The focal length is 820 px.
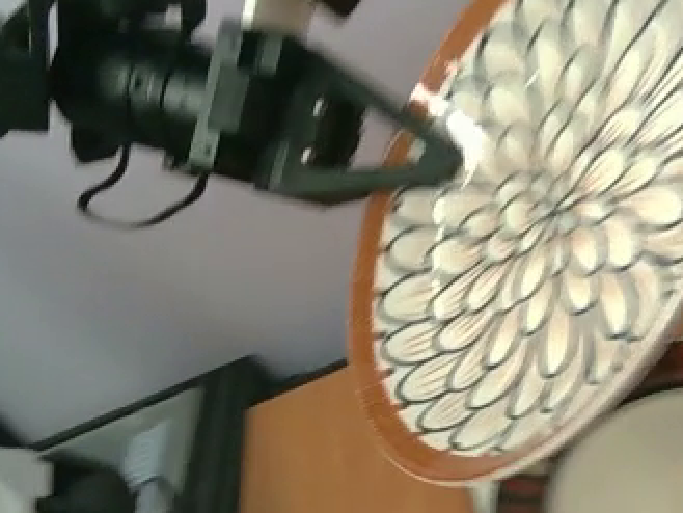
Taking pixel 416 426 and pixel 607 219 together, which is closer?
pixel 607 219

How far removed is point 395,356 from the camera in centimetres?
32.2

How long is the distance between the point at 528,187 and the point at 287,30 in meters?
0.129

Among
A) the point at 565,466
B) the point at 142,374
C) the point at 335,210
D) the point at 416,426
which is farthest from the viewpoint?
the point at 142,374

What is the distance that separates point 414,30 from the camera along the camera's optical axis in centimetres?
66.9

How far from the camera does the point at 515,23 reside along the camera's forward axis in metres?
0.317

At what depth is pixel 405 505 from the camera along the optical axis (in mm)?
563

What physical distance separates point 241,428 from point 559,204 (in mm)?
512

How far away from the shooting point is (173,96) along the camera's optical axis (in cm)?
37.8

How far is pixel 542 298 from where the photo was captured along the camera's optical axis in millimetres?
276

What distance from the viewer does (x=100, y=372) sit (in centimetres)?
84.6

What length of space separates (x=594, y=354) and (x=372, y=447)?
415 millimetres

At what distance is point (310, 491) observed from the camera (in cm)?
62.3

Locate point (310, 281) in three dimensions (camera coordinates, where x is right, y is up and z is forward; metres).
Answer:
(-0.029, -0.025, 0.788)

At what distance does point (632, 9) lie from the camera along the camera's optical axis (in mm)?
267

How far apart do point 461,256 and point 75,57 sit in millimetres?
205

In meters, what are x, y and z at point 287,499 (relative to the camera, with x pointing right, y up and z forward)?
(-0.042, -0.191, 0.628)

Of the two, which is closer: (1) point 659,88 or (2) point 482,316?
(1) point 659,88

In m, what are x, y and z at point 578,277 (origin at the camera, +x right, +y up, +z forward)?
(0.078, -0.007, 0.262)

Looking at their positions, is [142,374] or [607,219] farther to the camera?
[142,374]

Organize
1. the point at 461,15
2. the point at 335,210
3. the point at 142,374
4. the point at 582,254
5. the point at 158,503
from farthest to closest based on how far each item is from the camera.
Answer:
the point at 142,374 → the point at 335,210 → the point at 158,503 → the point at 461,15 → the point at 582,254

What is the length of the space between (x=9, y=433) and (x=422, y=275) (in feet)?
2.263

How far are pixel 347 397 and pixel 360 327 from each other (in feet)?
1.218
